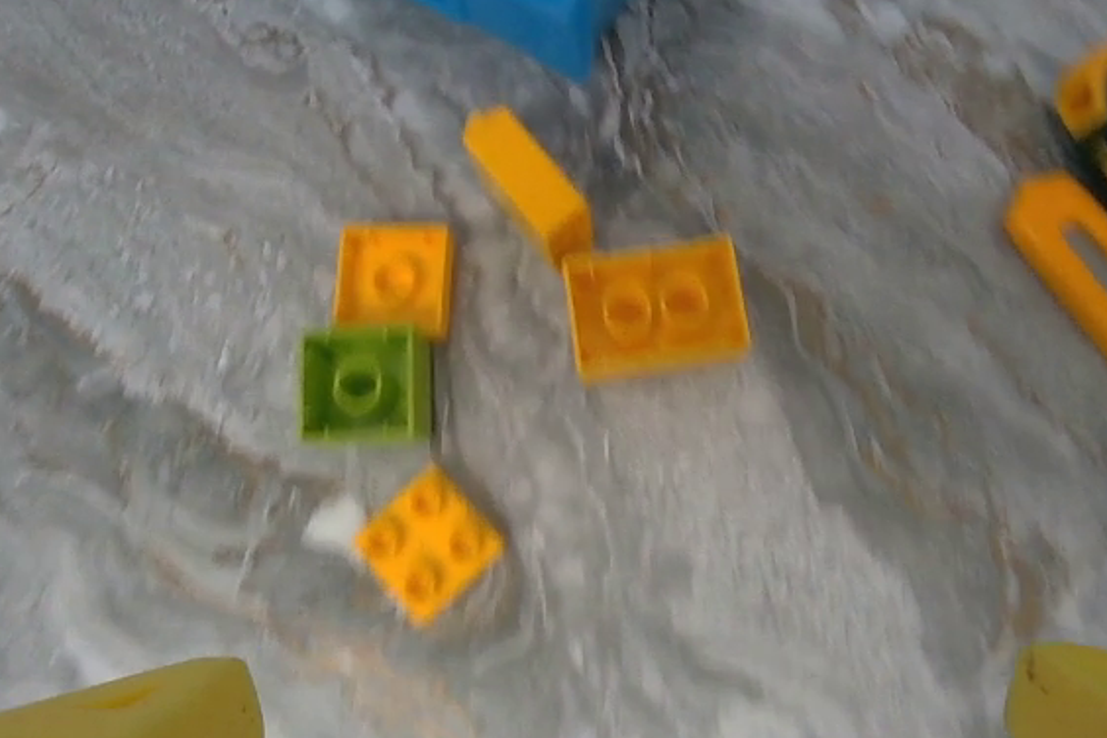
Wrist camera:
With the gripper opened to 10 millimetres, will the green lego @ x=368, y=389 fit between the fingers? No
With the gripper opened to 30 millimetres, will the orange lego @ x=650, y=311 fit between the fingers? No
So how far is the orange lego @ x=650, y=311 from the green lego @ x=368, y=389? 82 millimetres
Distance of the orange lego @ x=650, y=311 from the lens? 212 millimetres
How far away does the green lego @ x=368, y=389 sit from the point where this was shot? 214 millimetres
